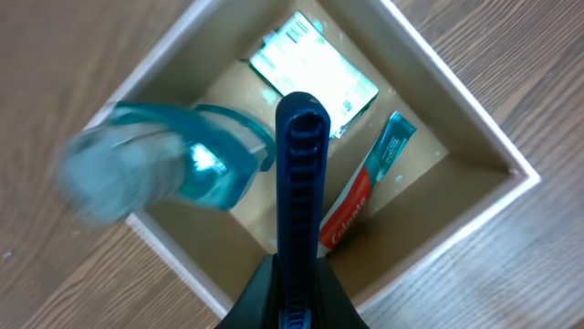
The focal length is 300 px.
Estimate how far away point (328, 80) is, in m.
0.223
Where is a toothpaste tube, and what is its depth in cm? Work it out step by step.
Pixel: (338, 220)
Edge pixels: (350, 179), (370, 192)
Size in pixels = sqrt((370 - 350)^2 + (192 - 179)^2) = 24 px
Real size: about 2.0 cm
Distance from the camera = focal length * real size / size in pixels = 300 * 2.0 / 24 = 25.0 cm
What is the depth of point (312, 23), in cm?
24.3
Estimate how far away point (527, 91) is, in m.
0.238
